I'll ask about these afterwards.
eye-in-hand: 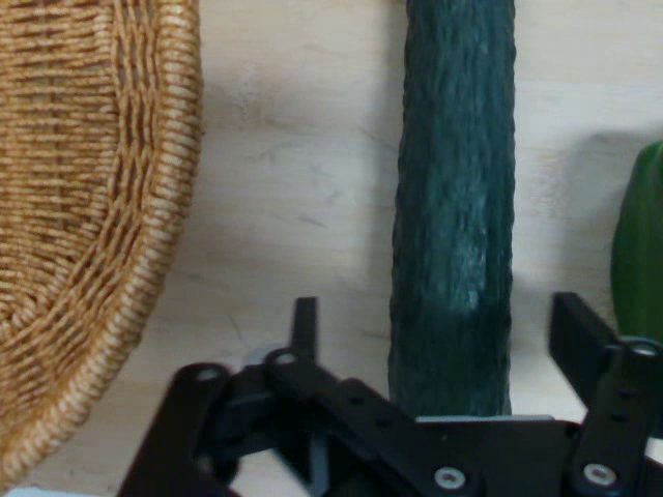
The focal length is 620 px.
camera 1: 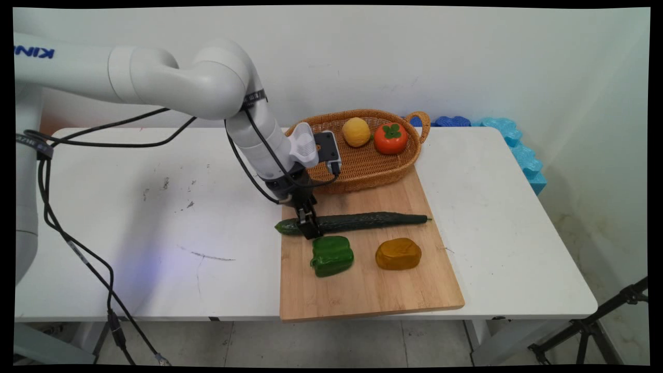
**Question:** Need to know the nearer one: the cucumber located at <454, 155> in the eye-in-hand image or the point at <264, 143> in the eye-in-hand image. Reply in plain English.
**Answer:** The cucumber located at <454, 155> in the eye-in-hand image, it seems.

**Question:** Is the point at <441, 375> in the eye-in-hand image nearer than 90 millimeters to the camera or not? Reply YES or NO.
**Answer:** NO

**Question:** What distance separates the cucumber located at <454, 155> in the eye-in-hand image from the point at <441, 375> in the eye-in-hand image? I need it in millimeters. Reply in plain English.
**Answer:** Just about 67 millimeters.

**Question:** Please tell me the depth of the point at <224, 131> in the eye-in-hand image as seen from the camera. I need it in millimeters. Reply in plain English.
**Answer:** Close to 233 millimeters.

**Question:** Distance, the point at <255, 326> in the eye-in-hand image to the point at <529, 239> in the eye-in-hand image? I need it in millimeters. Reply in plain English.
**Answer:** They're about 105 millimeters apart.

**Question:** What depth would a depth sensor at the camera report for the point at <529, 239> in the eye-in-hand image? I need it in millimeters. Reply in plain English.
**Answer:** Somewhere near 226 millimeters.

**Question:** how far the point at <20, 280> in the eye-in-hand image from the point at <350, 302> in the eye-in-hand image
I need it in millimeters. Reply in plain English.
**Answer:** Around 121 millimeters, point to point.

